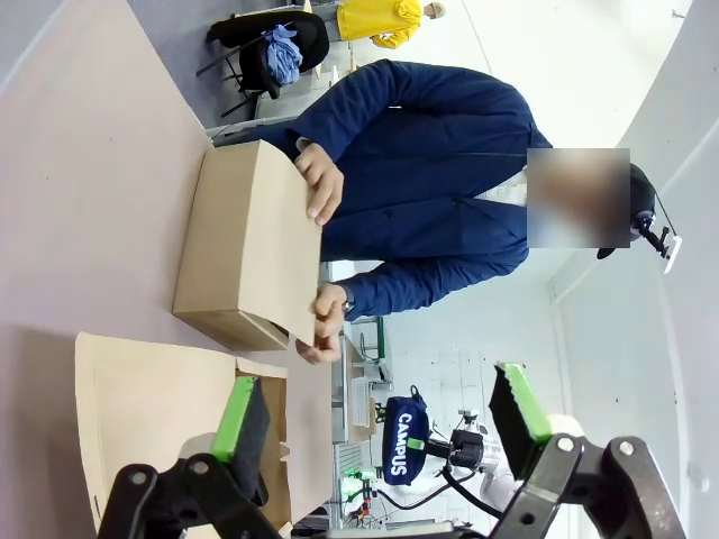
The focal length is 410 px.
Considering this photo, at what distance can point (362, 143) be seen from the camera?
76.0 cm

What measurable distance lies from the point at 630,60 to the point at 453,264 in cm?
272.9

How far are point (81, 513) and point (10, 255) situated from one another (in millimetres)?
209

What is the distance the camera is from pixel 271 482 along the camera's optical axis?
0.520 metres

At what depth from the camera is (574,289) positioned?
11.946 feet

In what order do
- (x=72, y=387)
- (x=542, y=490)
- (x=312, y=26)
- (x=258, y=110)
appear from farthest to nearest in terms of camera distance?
(x=258, y=110) → (x=312, y=26) → (x=72, y=387) → (x=542, y=490)

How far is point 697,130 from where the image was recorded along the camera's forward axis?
181.5 centimetres

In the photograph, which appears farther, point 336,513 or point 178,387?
point 336,513

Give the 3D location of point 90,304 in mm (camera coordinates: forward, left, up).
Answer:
(296, 230, -25)

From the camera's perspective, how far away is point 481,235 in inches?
31.50

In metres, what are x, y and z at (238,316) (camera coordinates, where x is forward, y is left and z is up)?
(0.430, 0.131, -0.044)

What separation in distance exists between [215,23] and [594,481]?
2503mm

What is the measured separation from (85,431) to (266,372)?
29.8cm

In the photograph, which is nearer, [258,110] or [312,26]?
[312,26]

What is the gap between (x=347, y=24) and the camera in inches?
84.26

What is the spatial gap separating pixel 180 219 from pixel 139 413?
0.270m

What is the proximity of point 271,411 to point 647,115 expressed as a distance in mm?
3211

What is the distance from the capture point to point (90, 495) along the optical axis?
18.6cm

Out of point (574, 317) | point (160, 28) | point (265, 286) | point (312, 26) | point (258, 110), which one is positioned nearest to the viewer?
point (265, 286)

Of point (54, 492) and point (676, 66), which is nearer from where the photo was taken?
point (54, 492)

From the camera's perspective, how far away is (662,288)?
7.575 feet

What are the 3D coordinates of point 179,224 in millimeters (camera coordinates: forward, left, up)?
(452, 215, 61)

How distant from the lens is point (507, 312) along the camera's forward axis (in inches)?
155.16
